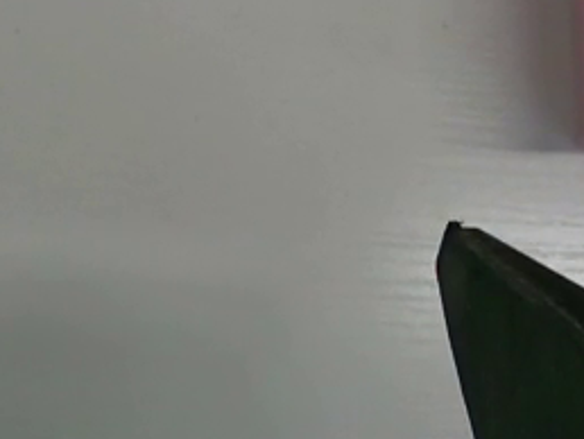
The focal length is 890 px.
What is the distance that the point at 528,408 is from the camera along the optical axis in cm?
11.4

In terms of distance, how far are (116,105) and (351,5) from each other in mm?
88

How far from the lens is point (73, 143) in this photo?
0.297 metres

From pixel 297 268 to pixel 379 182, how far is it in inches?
1.55

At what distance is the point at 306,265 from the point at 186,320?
0.043 m

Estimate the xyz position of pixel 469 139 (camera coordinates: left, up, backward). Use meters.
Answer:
(-0.059, 0.027, -0.300)

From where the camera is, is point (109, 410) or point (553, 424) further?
point (109, 410)

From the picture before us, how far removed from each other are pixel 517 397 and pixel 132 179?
0.200m

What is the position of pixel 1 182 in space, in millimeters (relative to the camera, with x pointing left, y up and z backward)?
(99, 13, -295)

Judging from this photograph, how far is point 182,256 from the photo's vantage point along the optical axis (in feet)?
0.964

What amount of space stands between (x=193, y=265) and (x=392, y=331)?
68 mm

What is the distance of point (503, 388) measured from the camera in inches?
4.81

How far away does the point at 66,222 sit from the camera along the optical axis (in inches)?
11.58

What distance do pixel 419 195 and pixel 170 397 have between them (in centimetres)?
10.4

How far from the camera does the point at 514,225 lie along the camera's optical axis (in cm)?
29.7

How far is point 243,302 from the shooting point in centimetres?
29.3

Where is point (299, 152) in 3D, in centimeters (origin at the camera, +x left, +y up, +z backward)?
(-0.2, 2.3, -29.8)

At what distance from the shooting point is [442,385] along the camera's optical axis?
292 mm

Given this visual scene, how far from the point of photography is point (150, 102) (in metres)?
0.299
